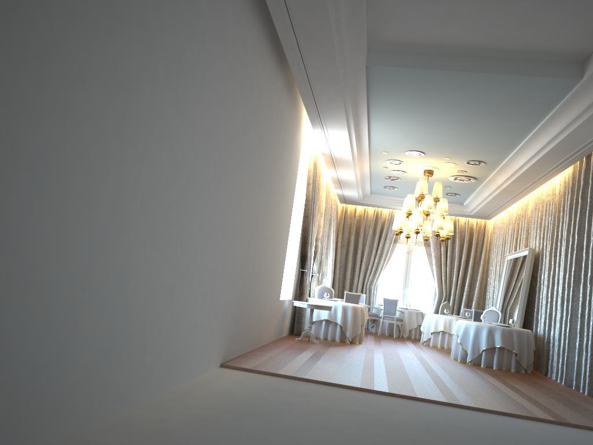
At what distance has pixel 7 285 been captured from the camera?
2482 mm

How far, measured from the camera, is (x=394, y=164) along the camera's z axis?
12.5 m

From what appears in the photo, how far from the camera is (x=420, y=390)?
6360 millimetres

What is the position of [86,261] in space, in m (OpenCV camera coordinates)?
(-1.28, 0.24, 3.13)

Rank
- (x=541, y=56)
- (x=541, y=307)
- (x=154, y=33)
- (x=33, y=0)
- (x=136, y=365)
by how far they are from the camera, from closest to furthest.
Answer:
(x=33, y=0) < (x=154, y=33) < (x=136, y=365) < (x=541, y=56) < (x=541, y=307)

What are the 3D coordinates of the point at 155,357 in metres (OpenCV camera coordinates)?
(-1.19, 1.14, 4.32)

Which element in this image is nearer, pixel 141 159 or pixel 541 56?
pixel 141 159

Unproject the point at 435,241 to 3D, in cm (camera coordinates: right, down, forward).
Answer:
(458, 62, 1697)

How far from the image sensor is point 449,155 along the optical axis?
1119 cm

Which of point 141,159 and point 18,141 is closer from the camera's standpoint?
point 18,141

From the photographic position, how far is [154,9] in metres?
3.61

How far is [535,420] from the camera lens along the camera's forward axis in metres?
5.68

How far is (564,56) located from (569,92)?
695mm

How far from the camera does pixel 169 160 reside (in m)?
4.13

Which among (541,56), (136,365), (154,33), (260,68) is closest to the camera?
(154,33)

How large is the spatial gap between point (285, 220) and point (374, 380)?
3583 millimetres

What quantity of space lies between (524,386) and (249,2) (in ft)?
22.9

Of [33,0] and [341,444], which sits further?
[341,444]

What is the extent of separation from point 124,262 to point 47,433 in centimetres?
116

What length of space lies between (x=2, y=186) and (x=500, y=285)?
13.1m

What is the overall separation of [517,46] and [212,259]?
484 centimetres

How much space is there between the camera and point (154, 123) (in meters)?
3.81

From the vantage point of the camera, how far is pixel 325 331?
11151mm
